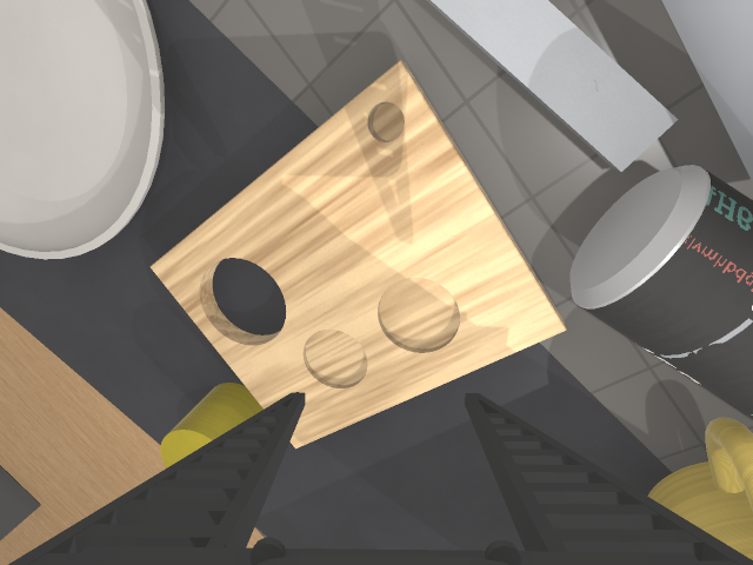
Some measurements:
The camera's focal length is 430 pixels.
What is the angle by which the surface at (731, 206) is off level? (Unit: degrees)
53 degrees.
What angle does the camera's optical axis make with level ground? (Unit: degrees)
65 degrees.
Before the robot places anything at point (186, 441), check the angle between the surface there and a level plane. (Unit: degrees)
0 degrees.
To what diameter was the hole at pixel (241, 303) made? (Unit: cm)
4 cm.
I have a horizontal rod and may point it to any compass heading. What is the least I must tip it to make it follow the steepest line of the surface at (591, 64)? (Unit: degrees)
0 degrees.
